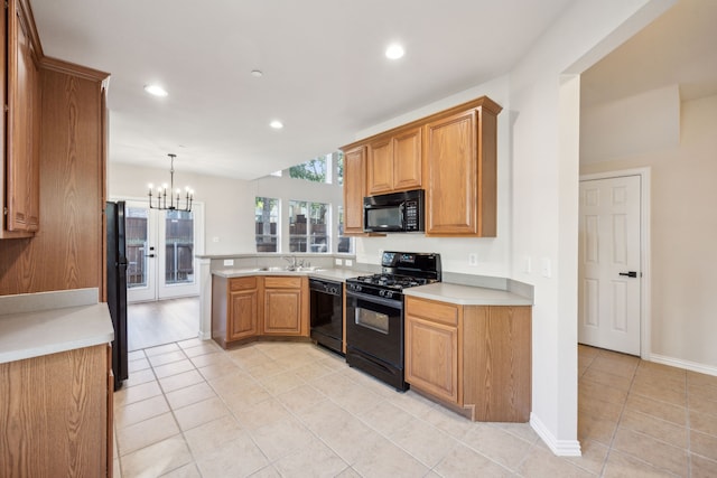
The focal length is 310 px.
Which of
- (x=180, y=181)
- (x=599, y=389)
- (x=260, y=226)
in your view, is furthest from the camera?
(x=260, y=226)

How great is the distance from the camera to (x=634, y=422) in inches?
84.4

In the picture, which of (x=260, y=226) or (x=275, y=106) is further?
(x=260, y=226)

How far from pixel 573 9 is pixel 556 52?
21 cm

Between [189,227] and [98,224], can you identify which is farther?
[189,227]

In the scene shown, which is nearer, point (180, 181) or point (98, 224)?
point (98, 224)

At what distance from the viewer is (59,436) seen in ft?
4.30

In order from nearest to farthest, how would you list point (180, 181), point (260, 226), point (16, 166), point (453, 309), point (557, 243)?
point (16, 166), point (557, 243), point (453, 309), point (180, 181), point (260, 226)

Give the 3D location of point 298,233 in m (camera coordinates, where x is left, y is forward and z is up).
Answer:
(1.57, 8.04, 0.15)

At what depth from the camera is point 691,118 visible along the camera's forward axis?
9.62ft

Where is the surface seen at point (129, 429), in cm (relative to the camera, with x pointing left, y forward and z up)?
(155, 207, -129)

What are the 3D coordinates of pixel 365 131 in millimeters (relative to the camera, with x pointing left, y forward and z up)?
(-88, 3697, 1297)

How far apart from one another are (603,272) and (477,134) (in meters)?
2.45

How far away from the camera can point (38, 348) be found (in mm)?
1221

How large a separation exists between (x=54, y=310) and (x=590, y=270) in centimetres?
478

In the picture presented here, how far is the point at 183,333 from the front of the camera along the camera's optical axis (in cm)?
408

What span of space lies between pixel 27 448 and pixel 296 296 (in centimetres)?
244

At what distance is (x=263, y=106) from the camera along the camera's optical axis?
10.00 feet

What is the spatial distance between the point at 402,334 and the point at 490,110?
6.37 ft

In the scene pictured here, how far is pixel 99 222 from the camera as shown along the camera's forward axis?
1943mm

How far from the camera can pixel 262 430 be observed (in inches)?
81.4

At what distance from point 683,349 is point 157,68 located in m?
5.35

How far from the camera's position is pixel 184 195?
20.7ft
